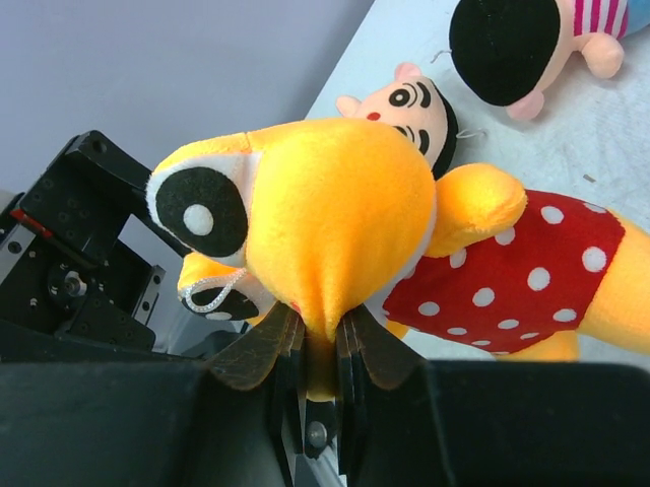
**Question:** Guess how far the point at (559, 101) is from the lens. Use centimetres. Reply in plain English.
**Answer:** About 37.1 centimetres.

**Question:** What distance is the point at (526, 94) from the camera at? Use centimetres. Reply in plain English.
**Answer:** 35.1 centimetres, roughly.

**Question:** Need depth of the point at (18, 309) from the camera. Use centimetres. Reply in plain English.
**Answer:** Approximately 18.5 centimetres.

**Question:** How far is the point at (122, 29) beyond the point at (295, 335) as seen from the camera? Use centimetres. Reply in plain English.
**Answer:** That's about 35.3 centimetres.

